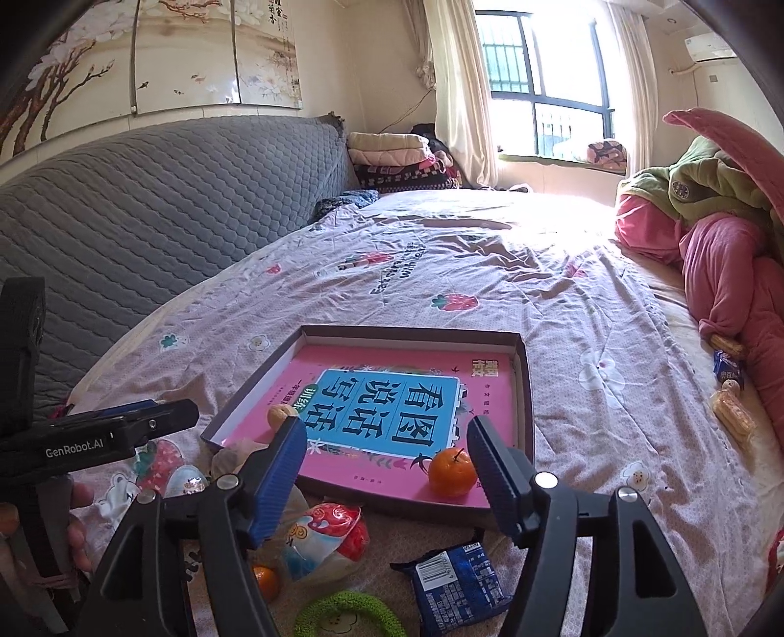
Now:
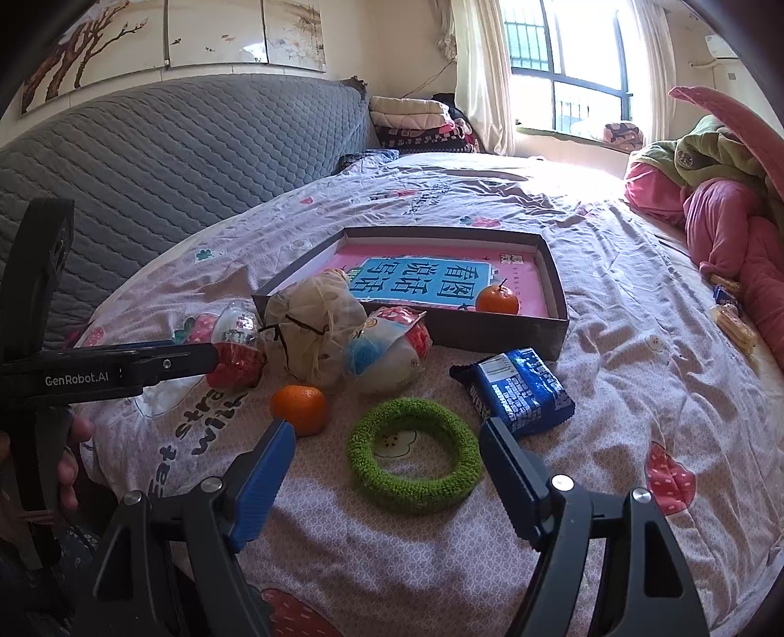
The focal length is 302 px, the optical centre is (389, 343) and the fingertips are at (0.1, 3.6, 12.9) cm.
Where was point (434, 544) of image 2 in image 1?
out of view
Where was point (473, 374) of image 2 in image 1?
[411, 573]
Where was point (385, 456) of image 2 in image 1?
[330, 630]
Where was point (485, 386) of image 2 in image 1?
[419, 594]
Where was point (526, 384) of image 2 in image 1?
[463, 592]
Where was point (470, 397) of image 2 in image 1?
[410, 587]
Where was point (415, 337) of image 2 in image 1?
[348, 547]
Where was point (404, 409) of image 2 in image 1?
[341, 606]
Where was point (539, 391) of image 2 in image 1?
[476, 600]
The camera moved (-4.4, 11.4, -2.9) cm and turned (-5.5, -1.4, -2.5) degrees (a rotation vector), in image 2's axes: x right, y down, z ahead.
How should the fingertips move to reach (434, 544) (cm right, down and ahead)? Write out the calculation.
Match in image 1: out of view, so can't triangulate
Depth by eye ≈ 12.8 cm
Right of the camera ≈ 2.3 cm
Down from the camera ≈ 10.3 cm
Offset = (right, down, depth) - fingertips = (2.3, 10.3, 12.8) - (0.1, 3.6, 12.9) = (2.2, 6.7, -0.1) cm
Between the fingers? no
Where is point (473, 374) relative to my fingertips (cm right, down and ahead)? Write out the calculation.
Match in image 1: (411, 573)
Lens distortion: too large to triangulate
Depth by eye ≈ 19.5 cm
Right of the camera ≈ 5.6 cm
Down from the camera ≈ 2.1 cm
Offset = (right, down, depth) - fingertips = (5.6, 2.1, 19.5) - (0.1, 3.6, 12.9) = (5.5, -1.5, 6.6) cm
Between the fingers? no
